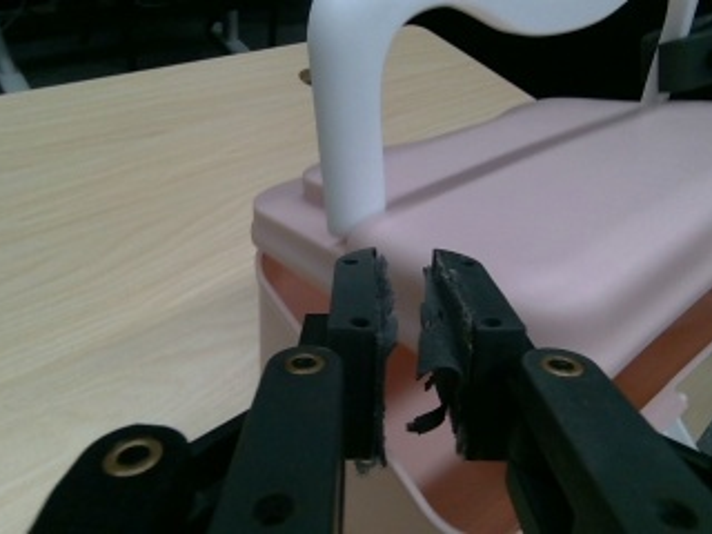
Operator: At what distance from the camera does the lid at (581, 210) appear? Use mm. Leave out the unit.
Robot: 145
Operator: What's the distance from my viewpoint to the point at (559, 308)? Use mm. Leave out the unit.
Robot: 100
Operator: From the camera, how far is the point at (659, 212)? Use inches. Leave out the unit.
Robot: 5.8
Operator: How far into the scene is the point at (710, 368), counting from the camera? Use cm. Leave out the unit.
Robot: 38.3
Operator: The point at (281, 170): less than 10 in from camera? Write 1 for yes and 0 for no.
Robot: 0
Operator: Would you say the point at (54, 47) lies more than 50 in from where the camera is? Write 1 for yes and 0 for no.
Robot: 1
